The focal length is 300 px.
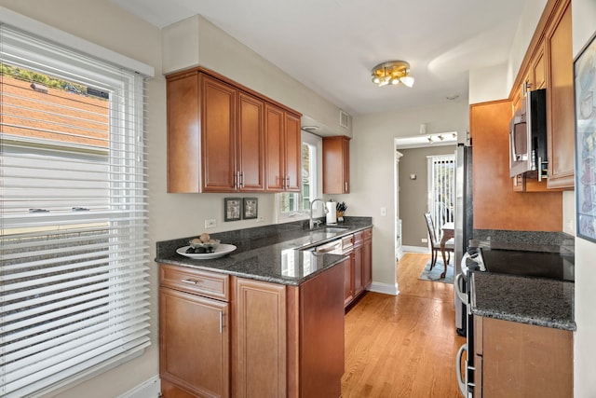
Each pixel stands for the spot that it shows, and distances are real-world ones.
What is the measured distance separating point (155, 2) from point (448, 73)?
2654mm

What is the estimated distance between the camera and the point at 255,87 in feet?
8.36

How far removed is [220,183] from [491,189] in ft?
7.88

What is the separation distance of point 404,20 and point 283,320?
2.15 meters

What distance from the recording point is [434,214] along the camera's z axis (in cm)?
678

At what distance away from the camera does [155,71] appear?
7.00ft

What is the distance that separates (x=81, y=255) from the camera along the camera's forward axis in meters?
1.71

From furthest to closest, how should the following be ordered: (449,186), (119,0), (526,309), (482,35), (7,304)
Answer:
1. (449,186)
2. (482,35)
3. (119,0)
4. (7,304)
5. (526,309)

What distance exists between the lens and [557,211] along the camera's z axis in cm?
247

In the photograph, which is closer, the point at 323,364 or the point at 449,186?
the point at 323,364

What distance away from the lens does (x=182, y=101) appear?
2.13 metres

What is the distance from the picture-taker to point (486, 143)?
8.93ft

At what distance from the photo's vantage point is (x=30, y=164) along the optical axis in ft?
4.98

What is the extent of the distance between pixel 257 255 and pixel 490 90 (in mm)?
2620

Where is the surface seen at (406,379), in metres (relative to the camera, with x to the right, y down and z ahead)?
(0.83, 1.38, 2.27)

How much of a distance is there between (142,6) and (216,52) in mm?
509

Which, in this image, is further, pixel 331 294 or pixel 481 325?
pixel 331 294

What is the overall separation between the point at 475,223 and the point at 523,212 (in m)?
0.38

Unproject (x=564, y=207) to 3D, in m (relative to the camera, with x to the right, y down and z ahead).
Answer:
(2.11, 0.07, 2.35)

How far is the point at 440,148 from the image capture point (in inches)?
260

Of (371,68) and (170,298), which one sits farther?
(371,68)

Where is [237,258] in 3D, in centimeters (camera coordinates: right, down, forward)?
(-43, 42, 211)

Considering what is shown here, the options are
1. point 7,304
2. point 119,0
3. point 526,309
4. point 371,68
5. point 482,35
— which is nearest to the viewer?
point 526,309
